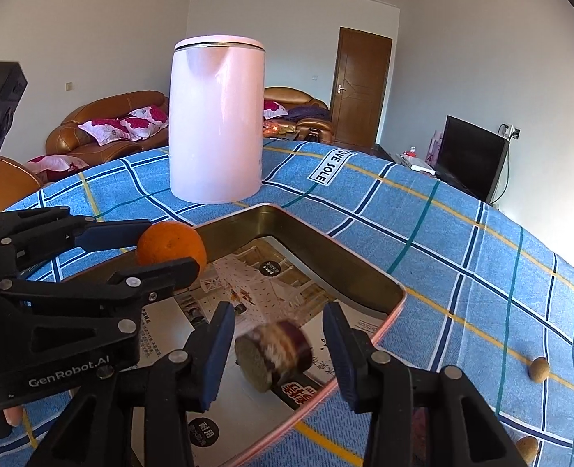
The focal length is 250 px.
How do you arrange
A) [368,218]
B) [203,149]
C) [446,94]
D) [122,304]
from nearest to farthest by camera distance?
[122,304], [203,149], [368,218], [446,94]

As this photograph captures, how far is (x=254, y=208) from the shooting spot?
223 mm

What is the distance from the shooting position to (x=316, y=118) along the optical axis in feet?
10.305

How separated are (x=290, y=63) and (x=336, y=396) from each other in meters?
4.242

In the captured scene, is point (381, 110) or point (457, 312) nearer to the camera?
point (457, 312)

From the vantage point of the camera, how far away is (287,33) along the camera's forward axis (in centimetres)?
305.5

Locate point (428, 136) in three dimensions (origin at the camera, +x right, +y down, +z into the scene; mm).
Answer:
(1506, -1038, 2242)

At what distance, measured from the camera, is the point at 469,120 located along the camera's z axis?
147.0 cm

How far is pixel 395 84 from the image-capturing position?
10.603 feet

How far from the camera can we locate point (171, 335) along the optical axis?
0.503ft

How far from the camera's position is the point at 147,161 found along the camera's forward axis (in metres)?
0.359

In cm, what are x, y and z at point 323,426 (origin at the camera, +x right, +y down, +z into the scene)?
(2.2, 11.2, 11.5)

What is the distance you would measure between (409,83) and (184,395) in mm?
3764

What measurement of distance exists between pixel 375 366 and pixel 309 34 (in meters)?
4.368

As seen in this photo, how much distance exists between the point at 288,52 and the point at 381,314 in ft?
13.853

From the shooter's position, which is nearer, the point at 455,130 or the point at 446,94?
the point at 455,130

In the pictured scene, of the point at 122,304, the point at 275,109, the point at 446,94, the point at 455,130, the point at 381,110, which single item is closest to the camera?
the point at 122,304

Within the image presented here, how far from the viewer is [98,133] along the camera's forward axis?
1553 mm

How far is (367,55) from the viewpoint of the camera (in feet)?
10.527

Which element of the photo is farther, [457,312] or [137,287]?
[457,312]

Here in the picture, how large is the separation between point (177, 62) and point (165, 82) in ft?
12.916

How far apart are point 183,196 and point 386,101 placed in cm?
432.8

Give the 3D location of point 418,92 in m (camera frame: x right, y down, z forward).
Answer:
(1.614, -1.722, 2.431)
